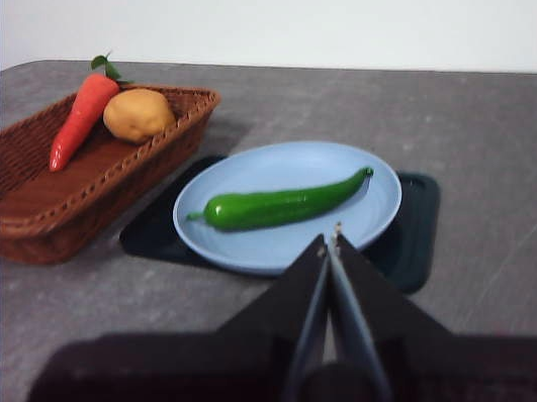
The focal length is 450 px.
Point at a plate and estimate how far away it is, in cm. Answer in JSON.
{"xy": [299, 164], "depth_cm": 47.9}
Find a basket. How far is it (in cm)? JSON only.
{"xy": [51, 212], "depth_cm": 33.9}
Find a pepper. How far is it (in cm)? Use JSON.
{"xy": [259, 209], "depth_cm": 38.4}
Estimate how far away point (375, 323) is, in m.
0.082
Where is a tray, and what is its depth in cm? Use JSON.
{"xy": [400, 253], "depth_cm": 36.7}
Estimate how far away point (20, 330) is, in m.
0.324
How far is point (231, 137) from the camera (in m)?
0.581
